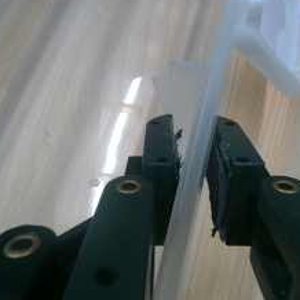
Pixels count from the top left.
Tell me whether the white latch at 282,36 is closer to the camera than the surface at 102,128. Yes.
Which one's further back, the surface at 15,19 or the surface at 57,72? The surface at 15,19.
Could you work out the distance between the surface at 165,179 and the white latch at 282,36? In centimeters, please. Roughly 8.9 cm.
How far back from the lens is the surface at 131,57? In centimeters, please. Roughly 22.6 cm.
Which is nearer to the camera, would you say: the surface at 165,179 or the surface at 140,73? The surface at 165,179.
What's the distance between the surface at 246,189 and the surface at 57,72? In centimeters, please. Roughly 19.6 cm.
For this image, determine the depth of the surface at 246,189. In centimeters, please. Roughly 7.9 cm.
